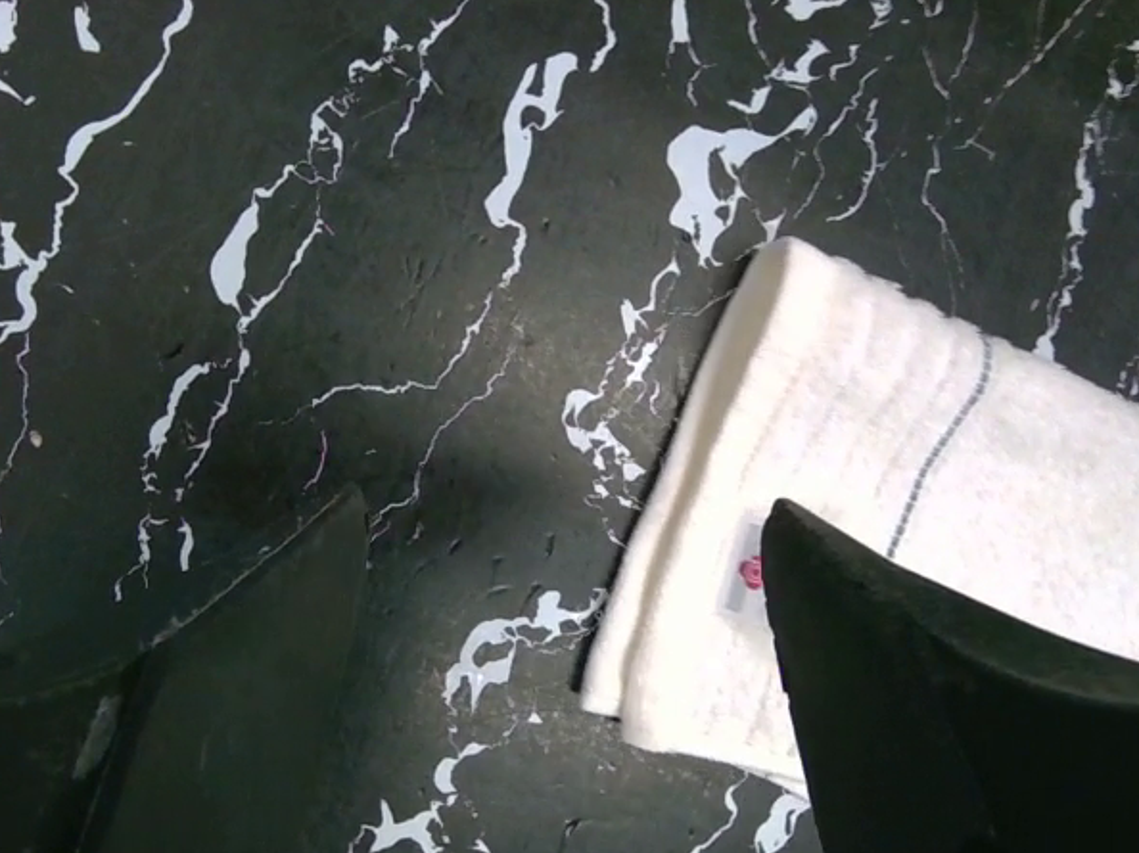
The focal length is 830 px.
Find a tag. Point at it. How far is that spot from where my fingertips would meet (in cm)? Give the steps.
Where the fingertips would meet: at (558, 515), depth ≈ 14.9 cm
Tag: at (739, 599), depth ≈ 24.1 cm
Ahead = object depth − fingertip depth = 24.1 − 14.9 = 9.2 cm
Right of the fingertips ≈ 5.1 cm
Down from the fingertips ≈ 3.6 cm
Straight-line distance = √(ahead² + right² + down²) = √(9.2² + 5.1² + 3.6²) = 11.1 cm
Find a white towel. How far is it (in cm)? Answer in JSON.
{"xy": [1044, 497], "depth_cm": 26.5}
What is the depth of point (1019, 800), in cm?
6.3
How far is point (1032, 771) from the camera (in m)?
0.061
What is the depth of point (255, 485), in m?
0.213
